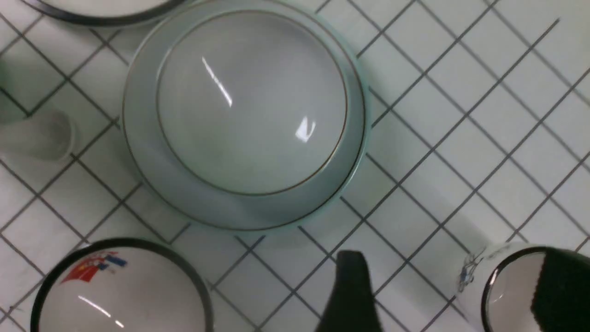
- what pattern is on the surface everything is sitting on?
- it has a grid of dark lines on white, like tiles.
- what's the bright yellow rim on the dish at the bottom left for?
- that rim is dark, not yellow
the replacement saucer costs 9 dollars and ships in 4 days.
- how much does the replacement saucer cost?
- the replacement saucer costs 9 dollars.
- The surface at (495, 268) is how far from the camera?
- 25.7 centimetres
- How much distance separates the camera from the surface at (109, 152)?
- 31.8 centimetres
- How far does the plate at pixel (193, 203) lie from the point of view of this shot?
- 30.6 centimetres
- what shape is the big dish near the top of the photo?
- round
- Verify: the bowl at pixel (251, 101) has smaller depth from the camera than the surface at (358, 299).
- no
